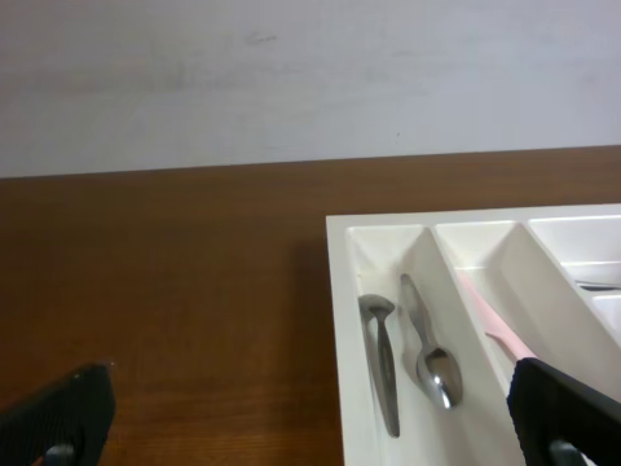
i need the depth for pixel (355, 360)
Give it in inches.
9.8 inches
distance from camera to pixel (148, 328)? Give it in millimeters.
349 millimeters
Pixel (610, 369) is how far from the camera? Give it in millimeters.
251 millimeters
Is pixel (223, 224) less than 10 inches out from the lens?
Nope
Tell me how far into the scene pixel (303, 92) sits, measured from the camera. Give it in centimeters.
56.6 centimeters
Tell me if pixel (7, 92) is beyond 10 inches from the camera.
Yep
